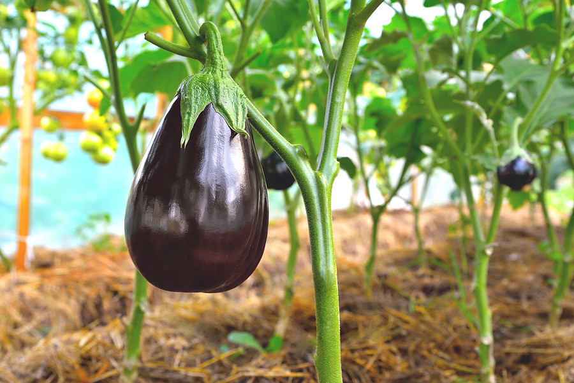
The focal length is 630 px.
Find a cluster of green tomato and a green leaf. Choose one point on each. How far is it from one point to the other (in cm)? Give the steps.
Cluster of green tomato: pixel (88, 137), depth ~ 167.2 cm
Green leaf: pixel (519, 40), depth ~ 94.6 cm
Offset in the image plane ~ 88.3 cm
Depth offset = 167.2 - 94.6 = 72.6 cm
Total distance = sqrt(offset in the image plane**2 + depth offset**2) = sqrt(88.3**2 + 72.6**2) = 114.3 cm
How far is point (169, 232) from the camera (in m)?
0.57
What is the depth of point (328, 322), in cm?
58.7
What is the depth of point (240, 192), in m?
0.58
